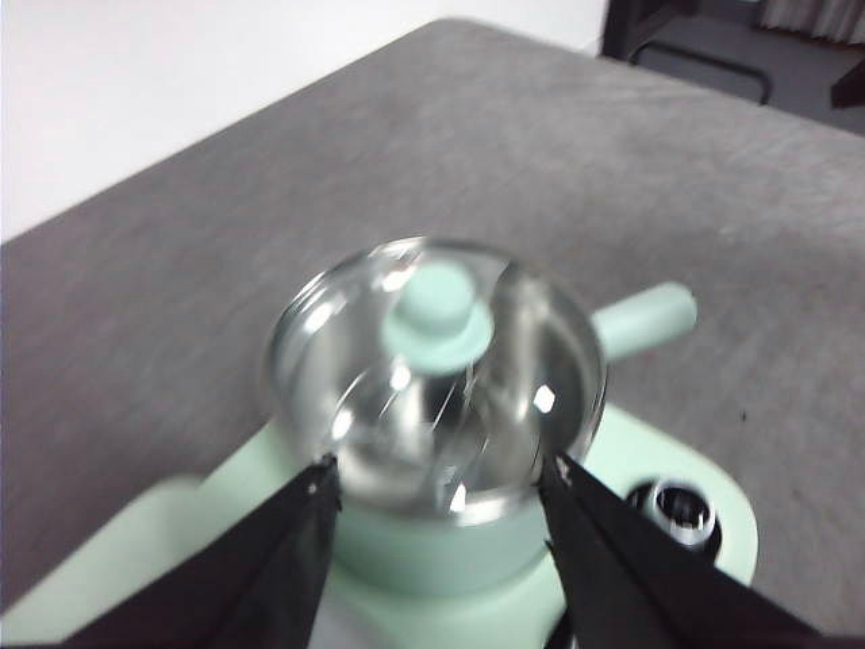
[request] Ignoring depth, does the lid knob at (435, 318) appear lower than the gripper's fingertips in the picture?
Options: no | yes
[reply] no
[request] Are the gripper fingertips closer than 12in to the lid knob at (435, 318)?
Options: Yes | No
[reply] Yes
